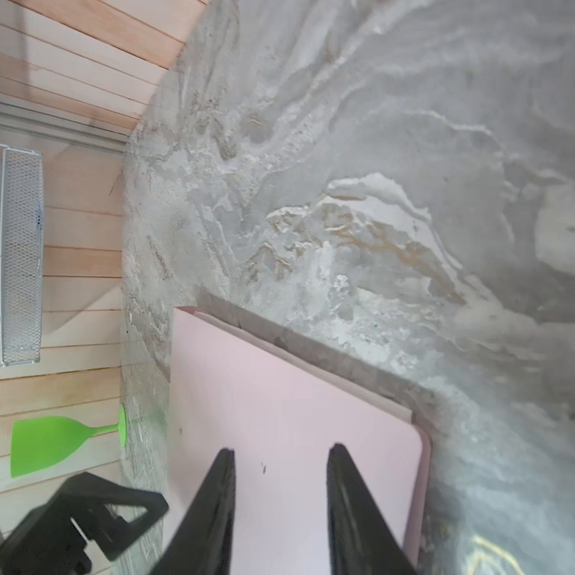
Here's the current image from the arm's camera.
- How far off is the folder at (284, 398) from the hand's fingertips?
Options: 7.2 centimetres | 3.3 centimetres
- 7.2 centimetres
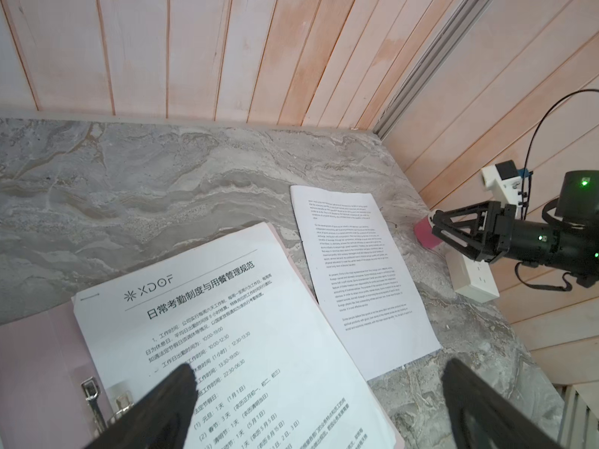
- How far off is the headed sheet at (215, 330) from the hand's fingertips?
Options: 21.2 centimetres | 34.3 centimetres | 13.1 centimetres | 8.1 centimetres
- 21.2 centimetres
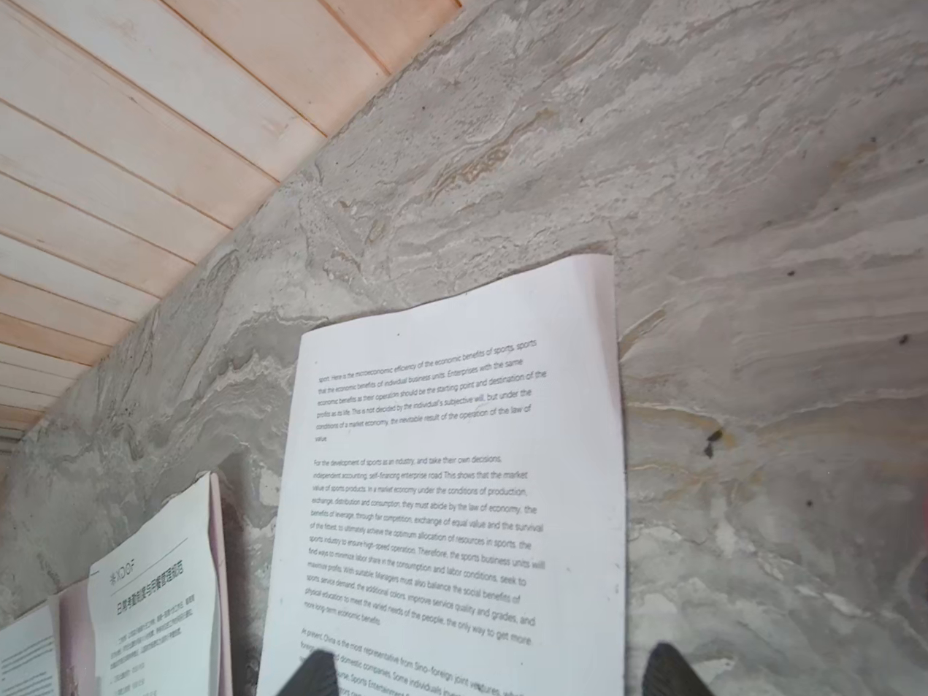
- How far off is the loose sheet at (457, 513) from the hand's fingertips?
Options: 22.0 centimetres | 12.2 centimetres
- 12.2 centimetres
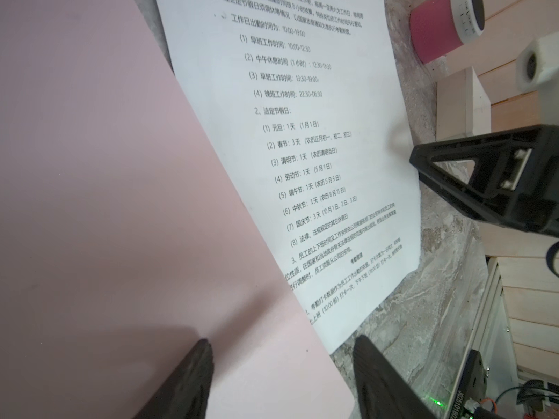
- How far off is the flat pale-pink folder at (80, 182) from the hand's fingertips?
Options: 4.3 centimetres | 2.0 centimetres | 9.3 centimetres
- 9.3 centimetres
